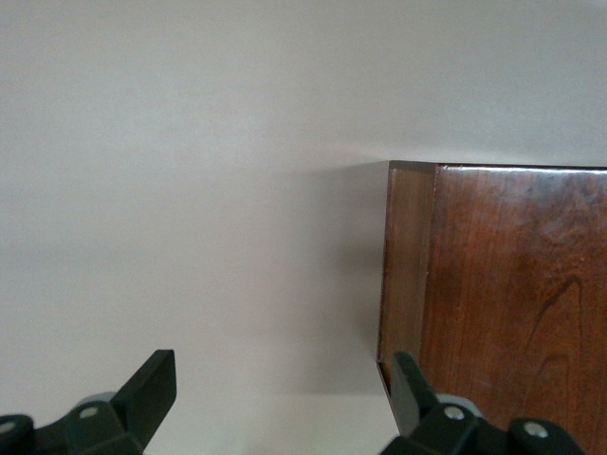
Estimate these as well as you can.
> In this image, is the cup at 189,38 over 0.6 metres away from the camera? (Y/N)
Can't see any cup.
